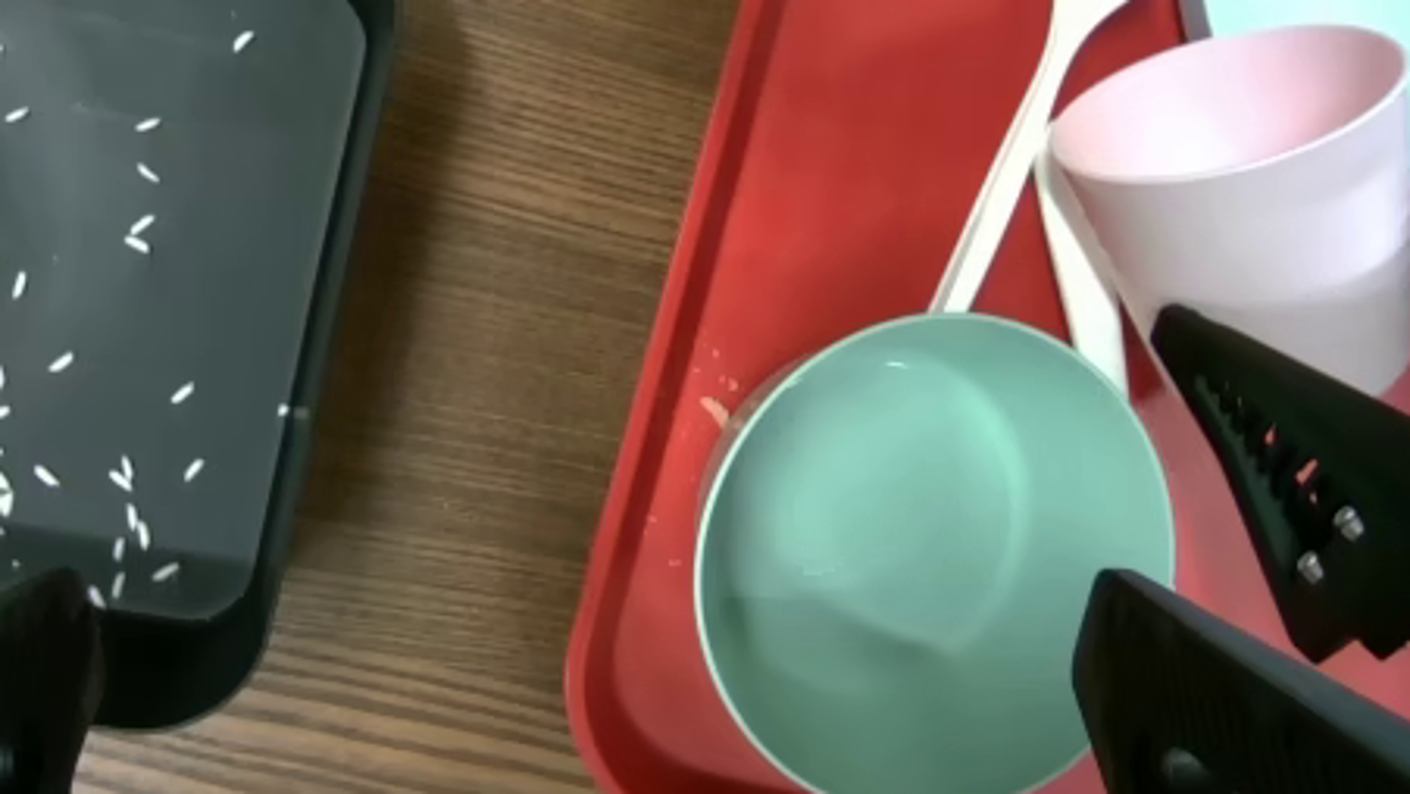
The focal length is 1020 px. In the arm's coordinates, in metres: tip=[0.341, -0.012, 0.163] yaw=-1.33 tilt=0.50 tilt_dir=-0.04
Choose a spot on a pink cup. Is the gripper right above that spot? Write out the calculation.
Pink cup: at (1214, 176)
Where the gripper would land: (490, 407)
Offset right in the image ≈ 0.149 m
Offset up in the image ≈ 0.057 m
Image right, in the arm's axes = (cos(yaw), sin(yaw)) = (cos(-1.33), sin(-1.33)) = (0.238, -0.971)
Image up, in the arm's axes = (-sin(yaw), cos(yaw)) = (0.971, 0.238)
Move = offset right × image right + offset up × image up = 0.149 × (0.238, -0.971) + 0.057 × (0.971, 0.238) = (0.091, -0.131) m
Goal = tip + move = (0.341, -0.012) + (0.091, -0.131) = (0.432, -0.143) m
Distance to move = √(0.091² + (-0.131)²) = 0.160 m
Lined up (within 0.02 m)? 0.160 ≥ 0.02, so no
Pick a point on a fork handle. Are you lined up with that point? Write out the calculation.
Fork handle: at (980, 242)
Where the gripper would land: (490, 407)
Offset right in the image ≈ 0.136 m
Offset up in the image ≈ 0.046 m
Image right, in the arm's axes = (cos(yaw), sin(yaw)) = (cos(-1.33), sin(-1.33)) = (0.238, -0.971)
Image up, in the arm's axes = (-sin(yaw), cos(yaw)) = (0.971, 0.238)
Move = offset right × image right + offset up × image up = 0.136 × (0.238, -0.971) + 0.046 × (0.971, 0.238) = (0.077, -0.121) m
Goal = tip + move = (0.341, -0.012) + (0.077, -0.121) = (0.418, -0.133) m
Distance to move = √(0.077² + (-0.121)²) = 0.143 m
Lined up (within 0.02 m)? 0.143 ≥ 0.02, so no
